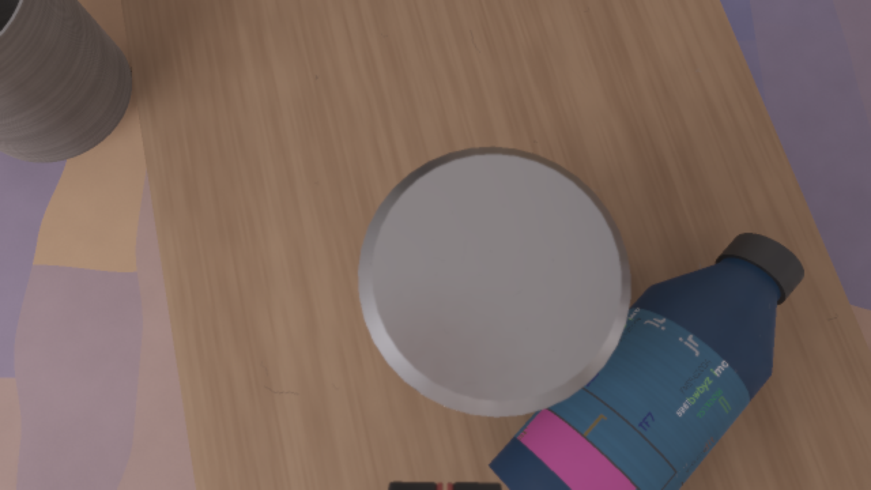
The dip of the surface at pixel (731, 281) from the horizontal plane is 41°.
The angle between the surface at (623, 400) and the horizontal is 28°.
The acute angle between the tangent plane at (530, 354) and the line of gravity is 90°.
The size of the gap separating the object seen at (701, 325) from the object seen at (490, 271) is 0.010 meters.
